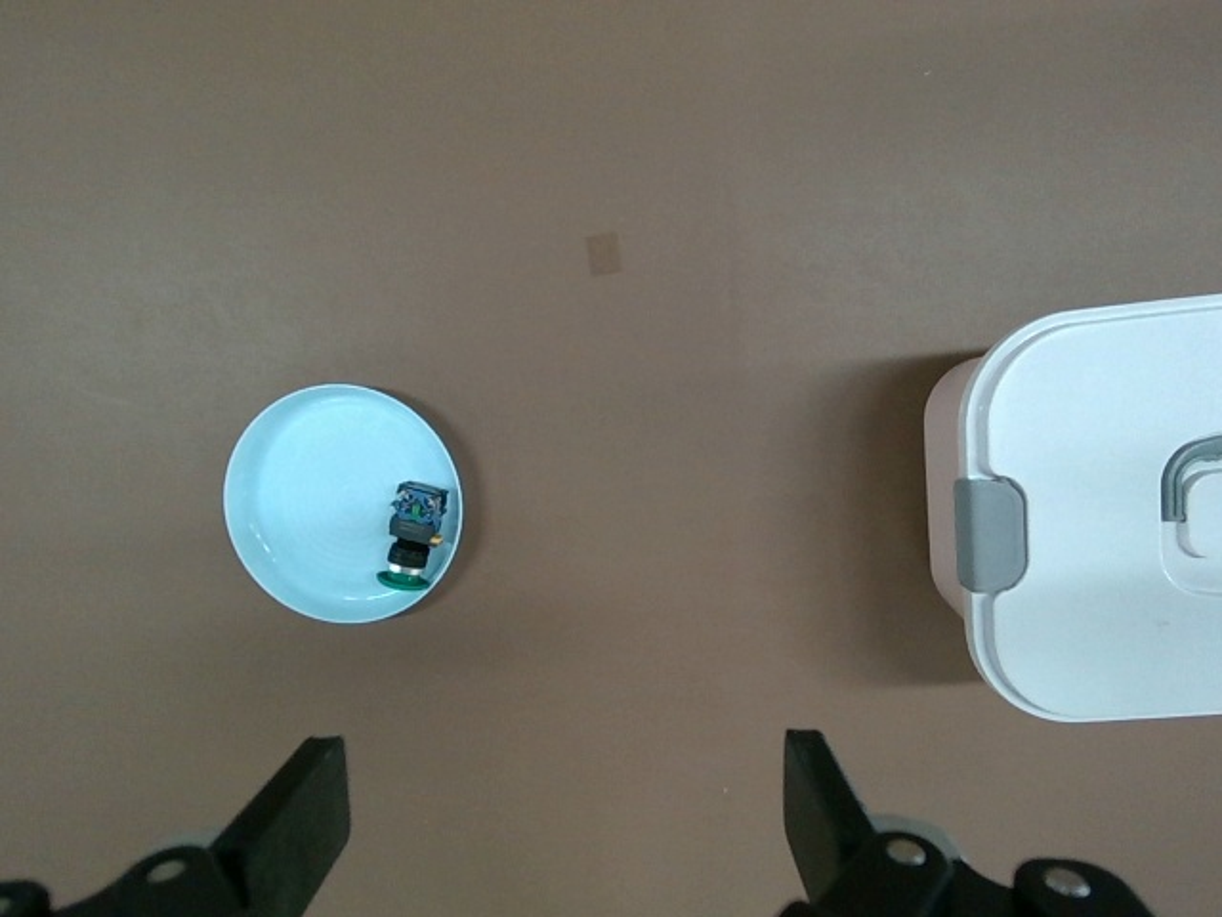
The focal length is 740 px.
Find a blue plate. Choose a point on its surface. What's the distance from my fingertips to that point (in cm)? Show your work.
Where the fingertips would meet: at (570, 746), depth ≈ 16.4 cm
Blue plate: at (319, 463), depth ≈ 57.4 cm
Forward = object depth − fingertip depth = 57.4 − 16.4 = 41.0 cm
Right of the fingertips ≈ -22.1 cm
Down from the fingertips ≈ -6.5 cm
Straight-line distance = √(forward² + right² + down²) = √(41.0² + (-22.1)² + (-6.5)²) = 47.0 cm
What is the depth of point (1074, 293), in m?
0.539
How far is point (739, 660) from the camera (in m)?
0.581
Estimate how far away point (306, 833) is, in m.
0.129
